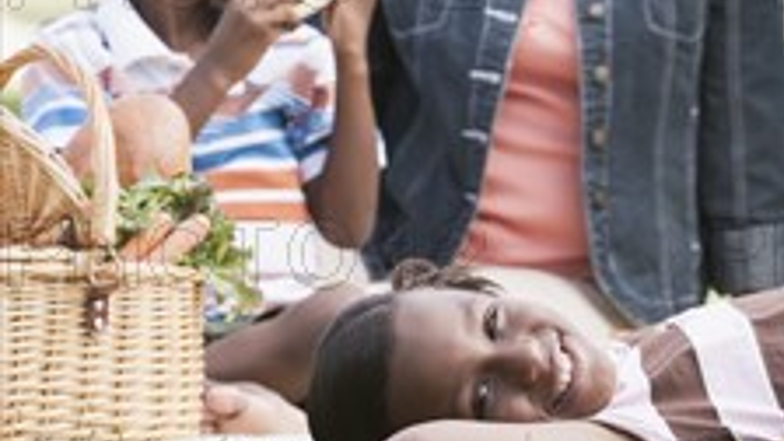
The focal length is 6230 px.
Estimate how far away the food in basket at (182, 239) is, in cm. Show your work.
Opposite edges: (141, 182), (231, 322)
Actual span: about 34.2 cm
Span in pixels = sqrt((231 - 141)^2 + (322 - 182)^2) = 166 px
Depth = focal length * actual span / span in pixels = 6230 * 34.2 / 166 = 1283.5 cm
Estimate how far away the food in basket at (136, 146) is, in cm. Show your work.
Opposite edges: (61, 153), (191, 153)
Actual span: about 27.1 cm
Span in pixels = 191 - 61 = 130 px
Depth = focal length * actual span / span in pixels = 6230 * 27.1 / 130 = 1298.7 cm
